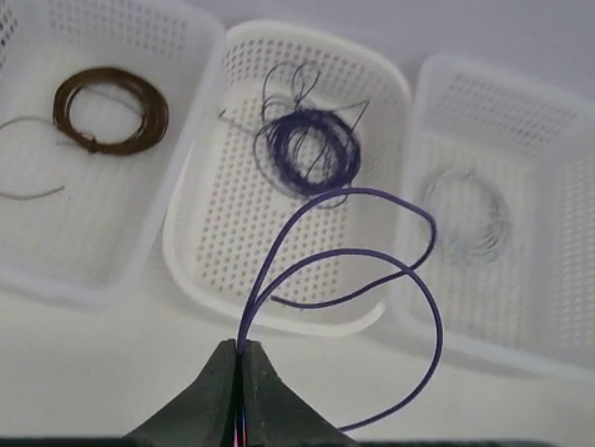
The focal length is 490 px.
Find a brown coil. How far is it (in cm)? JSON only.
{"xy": [155, 112], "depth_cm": 59.4}
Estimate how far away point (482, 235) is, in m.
0.633
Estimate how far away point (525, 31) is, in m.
0.538
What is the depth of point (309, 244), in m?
0.589
